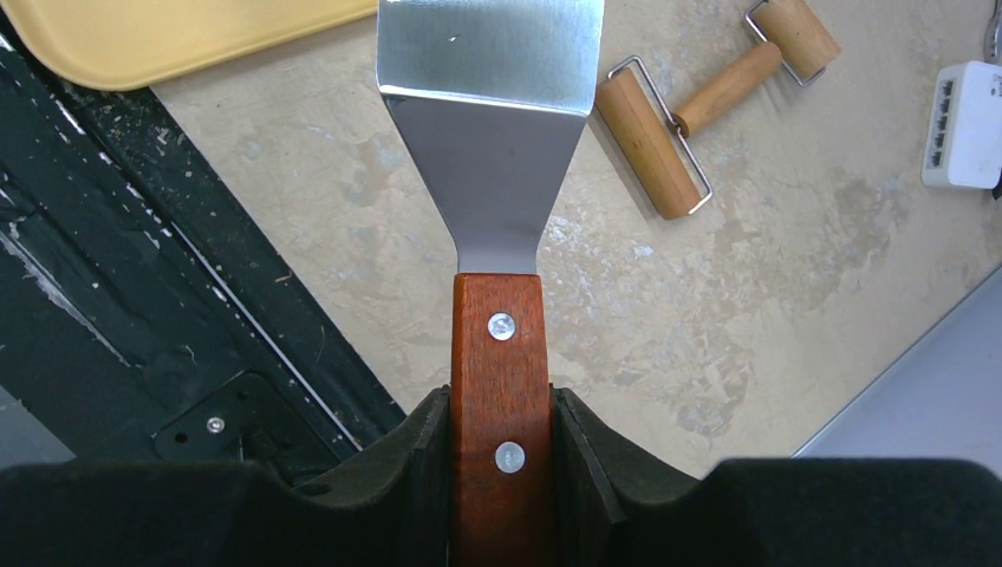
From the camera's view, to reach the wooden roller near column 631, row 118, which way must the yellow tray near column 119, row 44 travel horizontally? Right.
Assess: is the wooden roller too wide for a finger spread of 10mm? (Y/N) Y.
